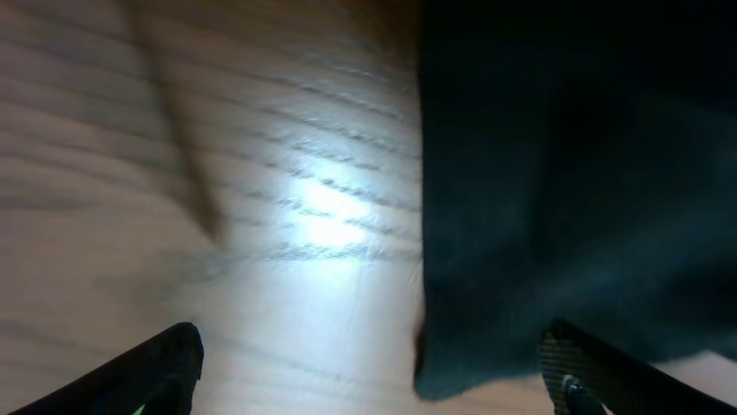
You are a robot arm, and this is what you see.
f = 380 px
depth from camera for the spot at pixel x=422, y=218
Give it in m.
0.109 meters
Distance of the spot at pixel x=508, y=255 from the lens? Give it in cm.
11.8 centimeters
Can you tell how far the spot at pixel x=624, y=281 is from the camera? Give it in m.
0.127 meters
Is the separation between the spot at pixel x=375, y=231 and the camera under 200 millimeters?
yes
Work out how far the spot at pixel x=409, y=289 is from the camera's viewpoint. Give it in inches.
4.9 inches
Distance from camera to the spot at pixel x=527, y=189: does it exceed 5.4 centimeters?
yes
